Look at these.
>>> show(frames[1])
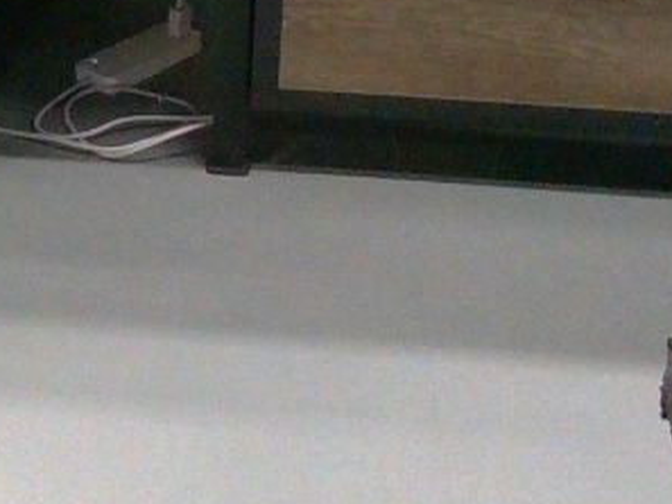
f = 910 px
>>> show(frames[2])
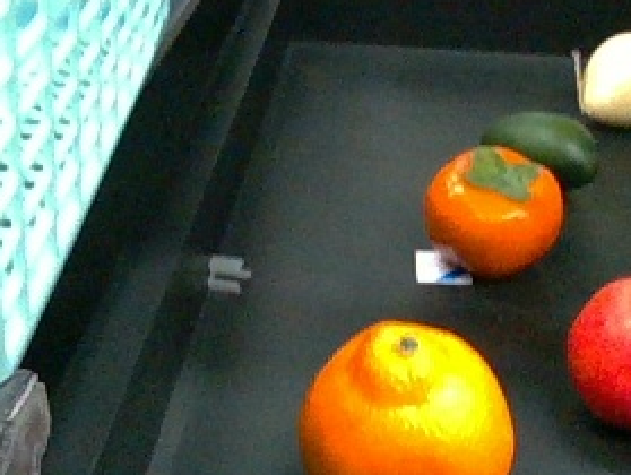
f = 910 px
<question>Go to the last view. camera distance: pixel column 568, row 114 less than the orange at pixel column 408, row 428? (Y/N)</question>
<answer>N</answer>
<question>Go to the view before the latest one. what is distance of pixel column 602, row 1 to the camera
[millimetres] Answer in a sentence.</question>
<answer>The camera is 955 millimetres from pixel column 602, row 1.</answer>
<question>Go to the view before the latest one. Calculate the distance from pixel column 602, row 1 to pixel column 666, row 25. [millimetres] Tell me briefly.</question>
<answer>About 76 millimetres.</answer>
